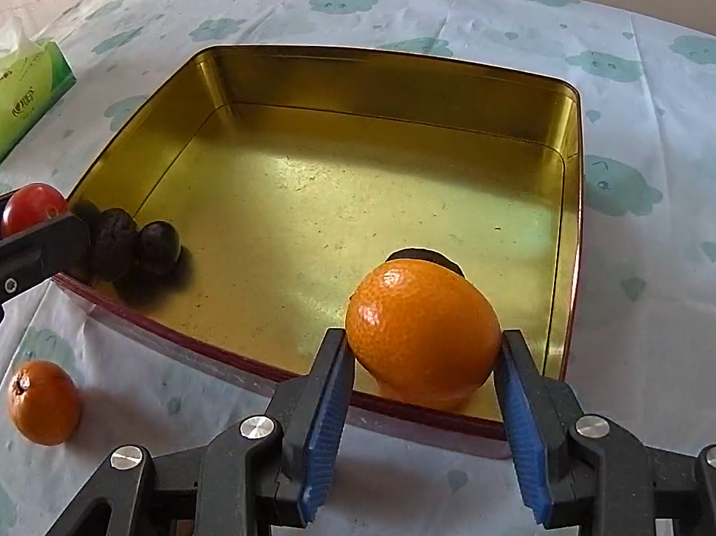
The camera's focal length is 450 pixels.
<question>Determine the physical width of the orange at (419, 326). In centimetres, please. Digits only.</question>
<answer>4.0</answer>
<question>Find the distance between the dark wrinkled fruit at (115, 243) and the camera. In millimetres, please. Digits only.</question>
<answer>183</answer>
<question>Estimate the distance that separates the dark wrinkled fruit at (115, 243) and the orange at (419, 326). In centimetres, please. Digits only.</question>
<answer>17.1</answer>
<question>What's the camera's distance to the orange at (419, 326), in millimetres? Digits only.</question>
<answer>102</answer>
